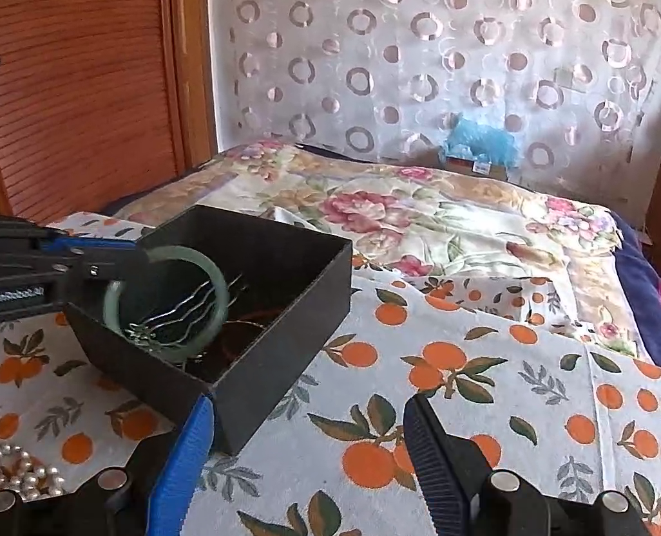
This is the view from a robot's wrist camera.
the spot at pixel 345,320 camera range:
26.1 centimetres
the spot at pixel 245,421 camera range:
17.2 centimetres
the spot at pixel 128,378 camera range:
18.7 centimetres
